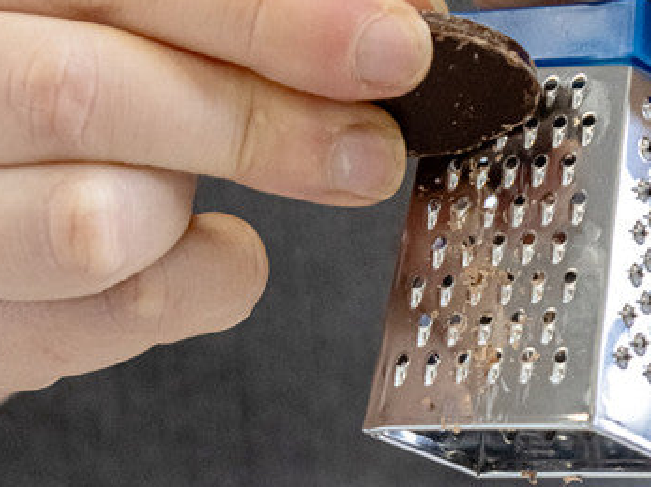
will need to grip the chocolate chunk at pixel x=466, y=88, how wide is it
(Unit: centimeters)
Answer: 2.4 centimeters.
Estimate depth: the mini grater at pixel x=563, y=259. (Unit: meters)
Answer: 0.393 meters.
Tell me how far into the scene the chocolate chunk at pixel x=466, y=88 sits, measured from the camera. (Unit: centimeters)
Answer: 39.1 centimeters.
